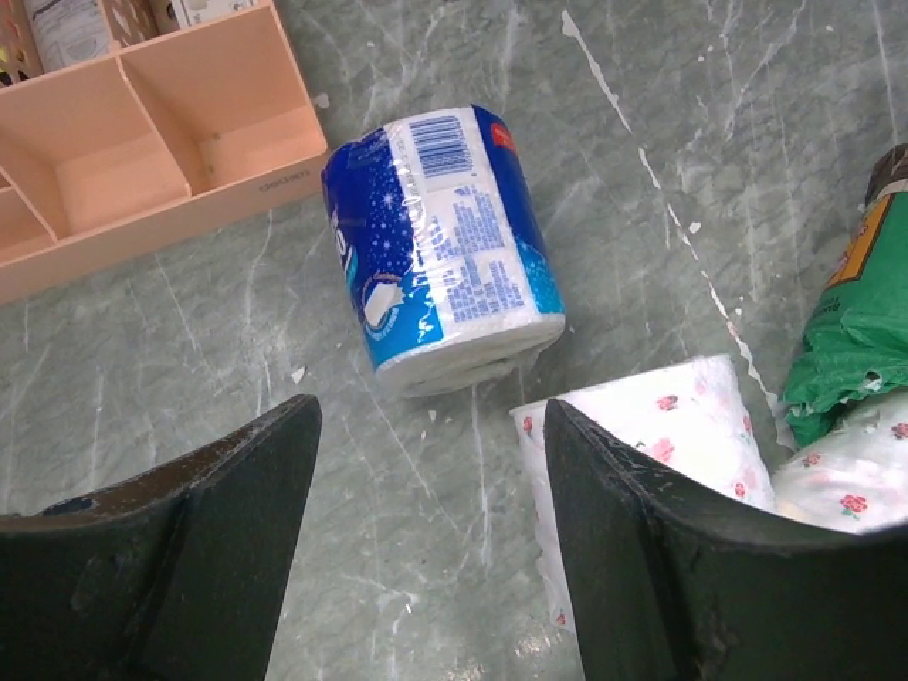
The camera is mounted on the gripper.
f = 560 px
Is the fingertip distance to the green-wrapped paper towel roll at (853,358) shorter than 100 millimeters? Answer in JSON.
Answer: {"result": false}
